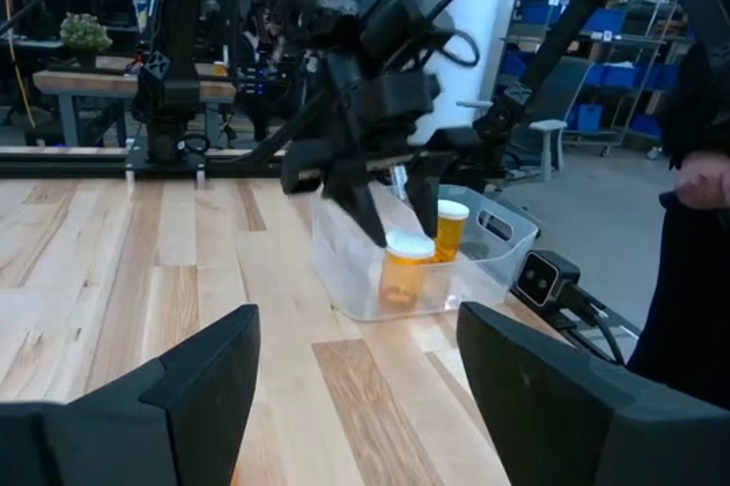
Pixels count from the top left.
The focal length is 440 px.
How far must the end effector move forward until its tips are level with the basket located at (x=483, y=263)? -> 0.284 metres forward.
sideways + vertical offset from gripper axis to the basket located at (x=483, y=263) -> 0.138 metres right / 0.099 metres down.
